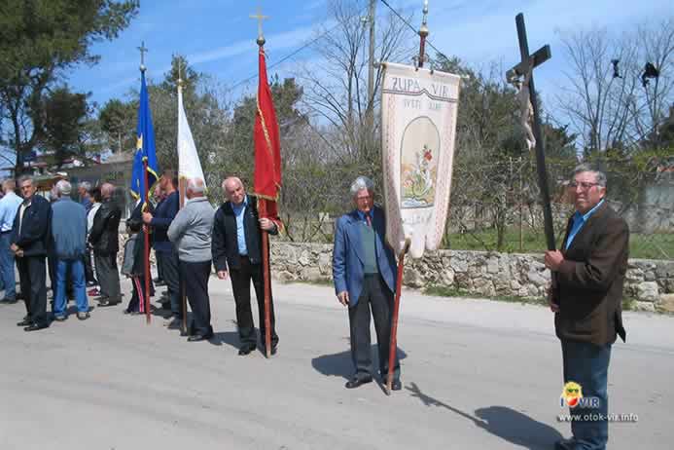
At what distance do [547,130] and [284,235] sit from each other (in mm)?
12630

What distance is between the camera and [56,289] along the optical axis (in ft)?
26.5

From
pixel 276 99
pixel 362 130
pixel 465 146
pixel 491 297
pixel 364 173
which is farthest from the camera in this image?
pixel 276 99

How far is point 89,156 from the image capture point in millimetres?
33688

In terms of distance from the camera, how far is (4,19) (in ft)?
63.0

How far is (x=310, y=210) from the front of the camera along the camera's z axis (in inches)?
484

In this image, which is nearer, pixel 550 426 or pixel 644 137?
pixel 550 426

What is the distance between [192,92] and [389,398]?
2610cm

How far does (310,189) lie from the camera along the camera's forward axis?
1228 cm

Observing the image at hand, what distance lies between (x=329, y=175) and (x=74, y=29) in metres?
14.8

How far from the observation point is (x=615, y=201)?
862 centimetres

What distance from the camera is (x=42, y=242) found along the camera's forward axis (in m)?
7.61

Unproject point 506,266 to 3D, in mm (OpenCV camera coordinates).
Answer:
(2732, 667, 9000)

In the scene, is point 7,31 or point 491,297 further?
point 7,31

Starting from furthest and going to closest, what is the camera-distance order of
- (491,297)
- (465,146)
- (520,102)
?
(465,146) → (491,297) → (520,102)

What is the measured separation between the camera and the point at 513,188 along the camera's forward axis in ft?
31.4

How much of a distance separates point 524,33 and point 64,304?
7465mm

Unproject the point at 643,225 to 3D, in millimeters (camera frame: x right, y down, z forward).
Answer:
(4636, 7, 8438)

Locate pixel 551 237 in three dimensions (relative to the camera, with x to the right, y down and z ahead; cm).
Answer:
(137, 8, 355)

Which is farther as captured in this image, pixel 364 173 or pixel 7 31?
pixel 7 31

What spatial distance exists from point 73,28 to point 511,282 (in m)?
19.4

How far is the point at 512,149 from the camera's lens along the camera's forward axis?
63.6 ft

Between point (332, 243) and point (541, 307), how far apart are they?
183 inches
